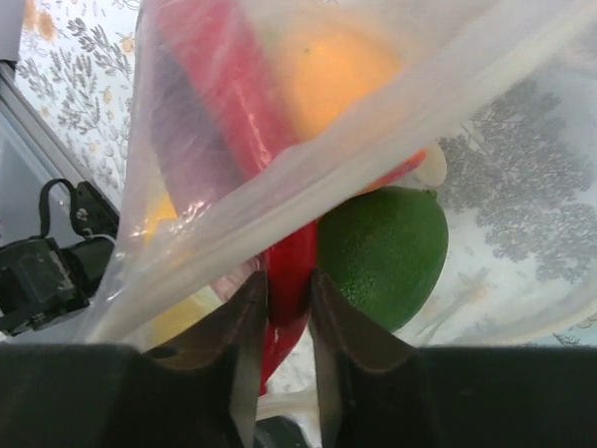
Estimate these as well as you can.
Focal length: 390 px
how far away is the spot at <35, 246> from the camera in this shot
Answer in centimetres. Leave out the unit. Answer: 36.2
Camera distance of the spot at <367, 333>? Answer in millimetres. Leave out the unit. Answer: 86
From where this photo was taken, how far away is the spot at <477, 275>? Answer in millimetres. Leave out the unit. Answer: 259
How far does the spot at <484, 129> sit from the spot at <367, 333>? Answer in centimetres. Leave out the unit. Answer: 19.4
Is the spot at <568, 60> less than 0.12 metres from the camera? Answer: No
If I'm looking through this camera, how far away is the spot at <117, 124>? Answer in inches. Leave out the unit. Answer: 16.1
